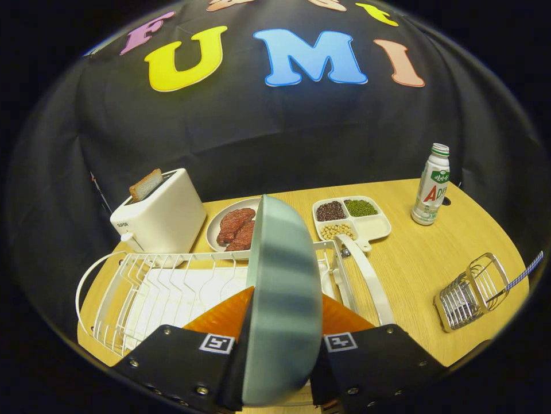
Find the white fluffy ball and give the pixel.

No white fluffy ball in view.

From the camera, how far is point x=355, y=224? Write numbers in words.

Three hundred fifty-seven millimetres.

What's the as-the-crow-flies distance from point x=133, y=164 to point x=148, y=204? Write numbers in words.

Four hundred sixty-two millimetres.

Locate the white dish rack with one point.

x=162, y=287

